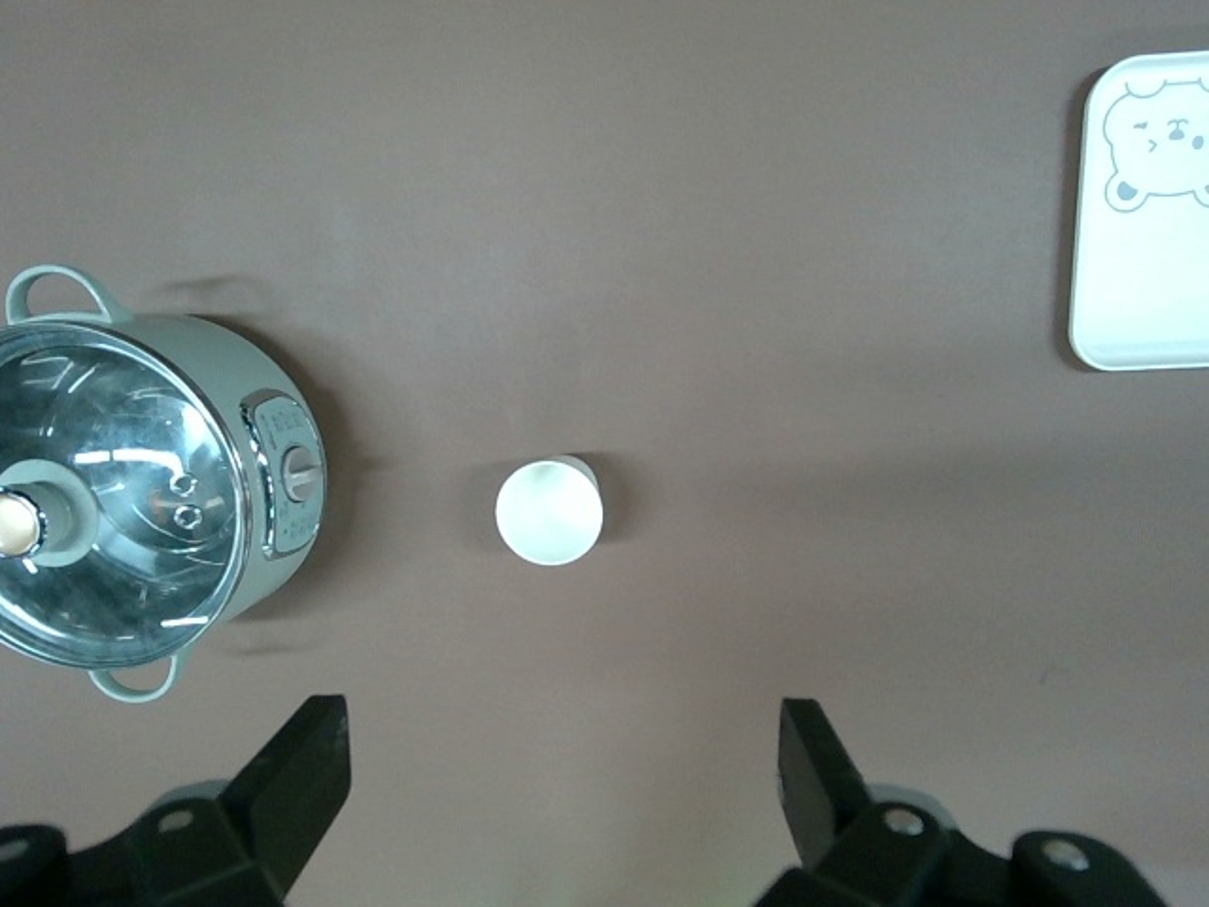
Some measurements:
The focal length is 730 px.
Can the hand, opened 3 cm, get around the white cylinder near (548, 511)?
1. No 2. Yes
1.

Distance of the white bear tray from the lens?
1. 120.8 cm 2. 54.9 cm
2.

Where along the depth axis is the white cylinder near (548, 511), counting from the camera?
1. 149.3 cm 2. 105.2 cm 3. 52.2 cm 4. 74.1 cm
3.

